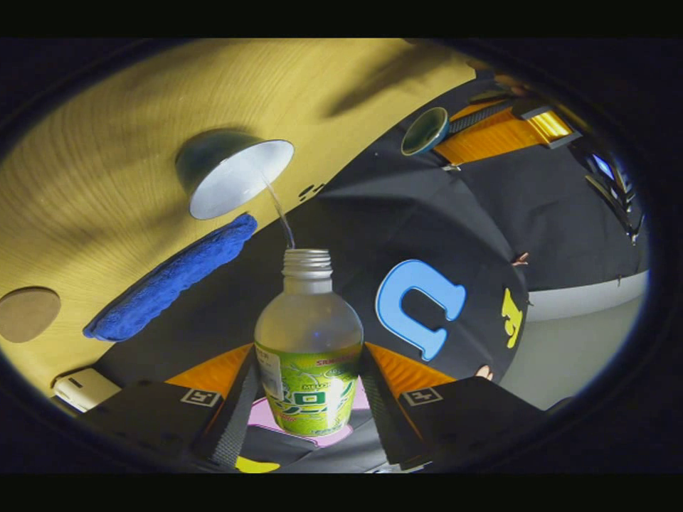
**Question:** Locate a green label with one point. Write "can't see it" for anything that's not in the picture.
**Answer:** column 309, row 355

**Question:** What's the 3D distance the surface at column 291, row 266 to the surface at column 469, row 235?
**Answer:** About 604 mm, straight-line.

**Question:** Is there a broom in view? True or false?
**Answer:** false

